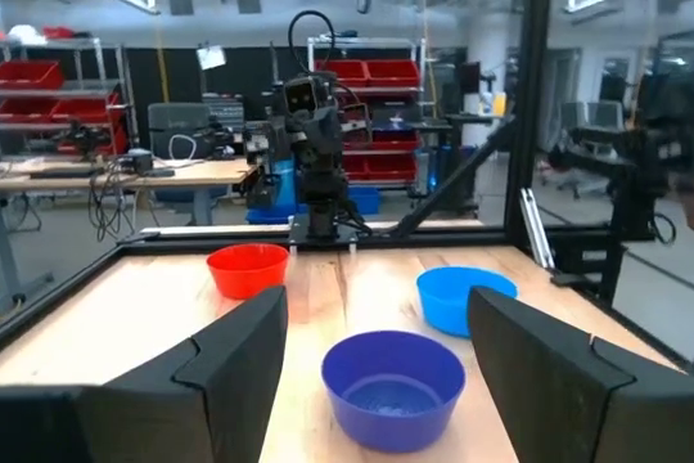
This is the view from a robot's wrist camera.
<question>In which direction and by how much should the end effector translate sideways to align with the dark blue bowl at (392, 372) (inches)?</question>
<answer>right: 1.5</answer>
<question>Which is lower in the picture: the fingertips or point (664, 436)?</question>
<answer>point (664, 436)</answer>
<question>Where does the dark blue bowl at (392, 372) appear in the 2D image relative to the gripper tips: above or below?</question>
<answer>below</answer>
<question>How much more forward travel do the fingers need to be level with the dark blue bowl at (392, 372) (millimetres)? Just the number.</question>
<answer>235</answer>
